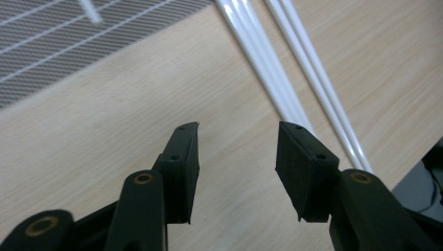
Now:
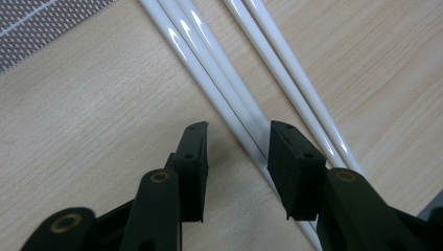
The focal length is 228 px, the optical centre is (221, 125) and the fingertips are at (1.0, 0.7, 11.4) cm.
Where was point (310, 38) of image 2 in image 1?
[329, 51]
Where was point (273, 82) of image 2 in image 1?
[303, 79]
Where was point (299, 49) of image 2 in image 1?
[322, 58]
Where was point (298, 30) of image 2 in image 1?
[321, 45]
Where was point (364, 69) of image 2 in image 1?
[362, 78]
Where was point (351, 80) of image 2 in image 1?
[354, 84]
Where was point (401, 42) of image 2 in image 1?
[386, 62]
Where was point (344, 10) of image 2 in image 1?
[351, 36]
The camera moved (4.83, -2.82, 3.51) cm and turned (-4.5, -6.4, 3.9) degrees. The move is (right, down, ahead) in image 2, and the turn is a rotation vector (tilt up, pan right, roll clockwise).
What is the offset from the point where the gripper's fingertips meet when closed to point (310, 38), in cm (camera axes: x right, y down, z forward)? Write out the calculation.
Match in image 1: (329, 51)
Lens distortion: small
With the camera's turn undone = (329, 51) rotated by (4.5, 6.4, -3.9) degrees = (360, 16)
Disparity in x = 360 - 310 = 50 px
Pixels from centre = 360 - 221 = 139 px
Depth = (focal length * move right - pixels from centre * move ahead) / disparity = (228 * 4.83 - 139 * 3.51) / 50 = (1101.24 - 487.89) / 50 = 613.35 / 50 = 12.3 cm
Right of the camera = (x - centre x) * depth / focal length = (310 - 221) * 12.3 / 228 = 4.8 cm
Down from the camera = (y - centre y) * depth / focal length = (38 - 125) * 12.3 / 228 = -4.7 cm
From the fingertips = (right, down, depth) - fingertips = (4.8, -4.7, 12.3) - (1.0, 0.7, 11.4) = (3.8, -5.4, 0.9) cm
Would closing now pinch that exact spot? no
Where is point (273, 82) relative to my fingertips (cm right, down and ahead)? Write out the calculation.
Match in image 1: (303, 79)
Lens distortion: small
With the camera's turn undone = (303, 79) rotated by (4.5, 6.4, -3.9) degrees = (331, 50)
Disparity in x = 331 - 273 = 58 px
Pixels from centre = 331 - 221 = 110 px
Depth = (focal length * move right - pixels from centre * move ahead) / disparity = (228 * 4.83 - 110 * 3.51) / 58 = (1101.24 - 386.1) / 58 = 715.14 / 58 = 12.3 cm
Right of the camera = (x - centre x) * depth / focal length = (273 - 221) * 12.3 / 228 = 2.8 cm
Down from the camera = (y - centre y) * depth / focal length = (82 - 125) * 12.3 / 228 = -2.3 cm
From the fingertips = (right, down, depth) - fingertips = (2.8, -2.3, 12.3) - (1.0, 0.7, 11.4) = (1.8, -3.0, 0.9) cm
Would closing now pinch that exact spot? no
